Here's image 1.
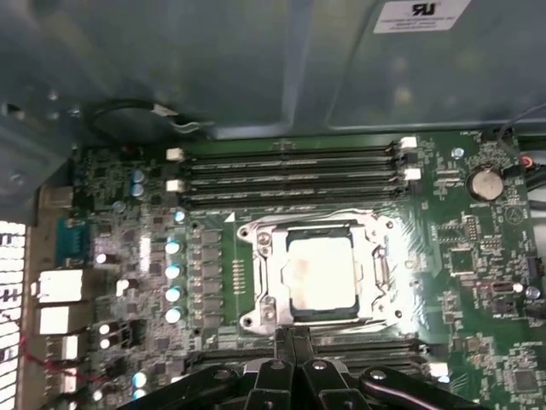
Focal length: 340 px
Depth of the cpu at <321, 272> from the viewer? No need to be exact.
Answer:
Close to 210 millimeters.
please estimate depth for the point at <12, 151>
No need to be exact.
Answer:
I'd estimate 147 millimeters.
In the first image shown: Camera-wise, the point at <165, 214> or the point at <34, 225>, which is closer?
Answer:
The point at <34, 225> is closer to the camera.
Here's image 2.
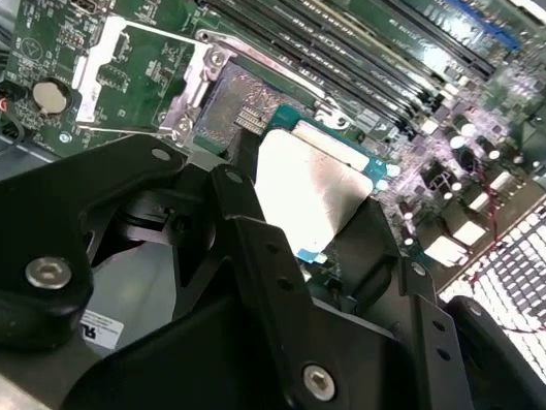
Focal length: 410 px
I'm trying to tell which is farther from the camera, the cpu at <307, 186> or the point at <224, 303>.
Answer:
The cpu at <307, 186>, it's more distant.
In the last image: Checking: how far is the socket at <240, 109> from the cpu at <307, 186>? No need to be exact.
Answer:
Just about 115 millimeters.
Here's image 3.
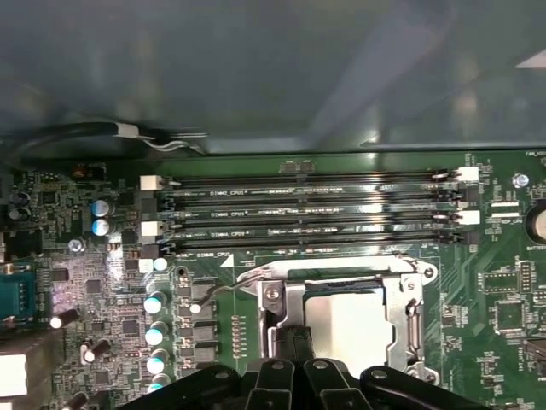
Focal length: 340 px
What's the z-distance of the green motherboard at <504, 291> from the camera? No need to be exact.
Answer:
Looks like 179 millimeters.
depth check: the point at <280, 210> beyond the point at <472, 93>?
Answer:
Yes
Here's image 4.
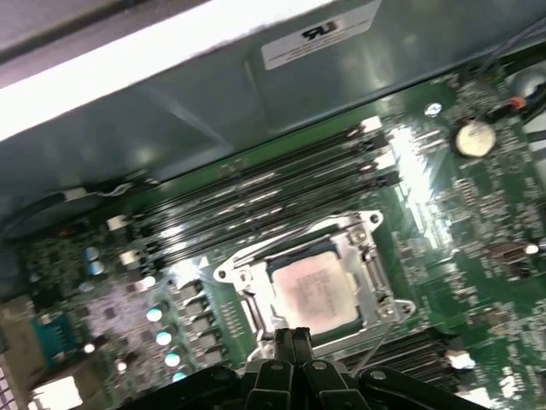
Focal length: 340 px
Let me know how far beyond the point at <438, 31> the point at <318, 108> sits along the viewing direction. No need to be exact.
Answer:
55 millimeters more distance.
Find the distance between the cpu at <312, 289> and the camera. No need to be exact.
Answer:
It's 193 millimeters away.
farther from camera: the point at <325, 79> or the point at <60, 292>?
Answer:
That would be the point at <60, 292>.
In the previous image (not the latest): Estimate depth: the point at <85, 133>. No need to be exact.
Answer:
Its depth is about 110 millimeters.
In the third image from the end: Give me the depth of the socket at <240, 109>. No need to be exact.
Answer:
249 millimeters.
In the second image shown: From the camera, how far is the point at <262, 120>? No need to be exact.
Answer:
I'd say 252 millimeters.
